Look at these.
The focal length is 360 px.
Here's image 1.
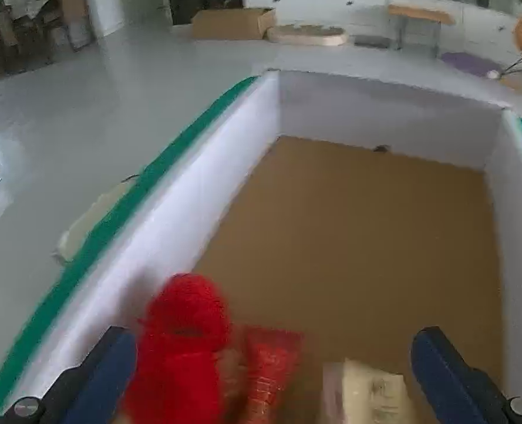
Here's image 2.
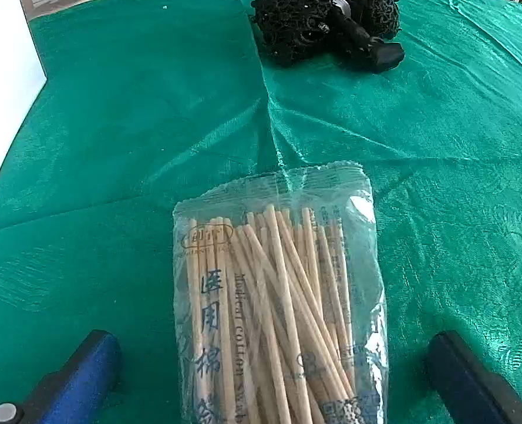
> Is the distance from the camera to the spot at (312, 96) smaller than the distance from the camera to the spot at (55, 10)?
Yes
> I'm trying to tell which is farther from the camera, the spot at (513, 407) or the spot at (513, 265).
The spot at (513, 265)
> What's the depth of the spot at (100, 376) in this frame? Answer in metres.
0.089 meters
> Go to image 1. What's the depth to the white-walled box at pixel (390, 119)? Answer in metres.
0.435 meters
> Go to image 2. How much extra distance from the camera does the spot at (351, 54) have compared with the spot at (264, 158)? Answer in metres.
0.047 meters
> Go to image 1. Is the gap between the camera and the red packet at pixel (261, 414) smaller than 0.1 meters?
No
